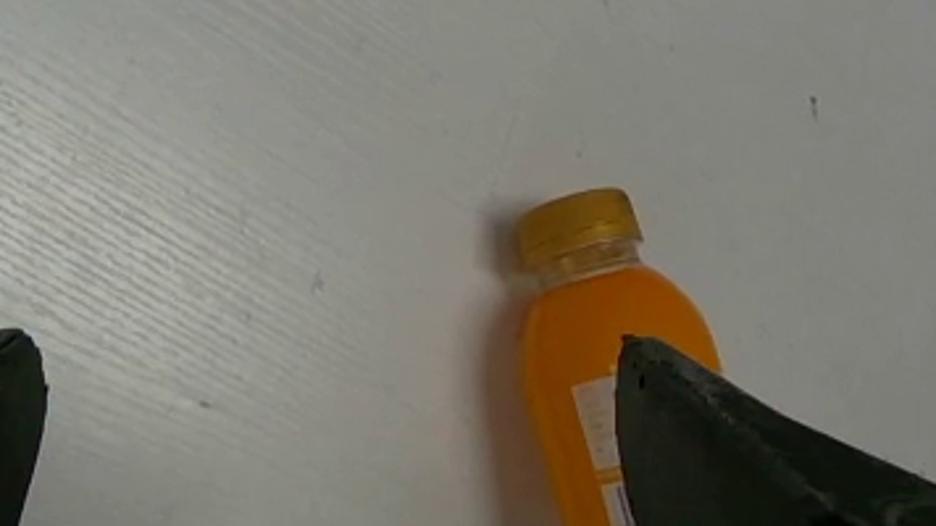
From this vantage point, how far off is the orange cap located at (582, 219) in inches? Reply in plain English.
Estimated at 13.2 inches.

How far forward along the gripper's pointing direction does the orange bottle located at (600, 295) sit relative to the gripper's fingertips in inches? Reply in plain English.
About 4.4 inches.

lateral delta fingertips to the orange cap located at (582, 219)
[inches] Reply in plain English.
3.0 inches right or so.

Which direction, left or right, aligns the end effector with the orange bottle located at (600, 295)? Reply in plain English.
That's right.

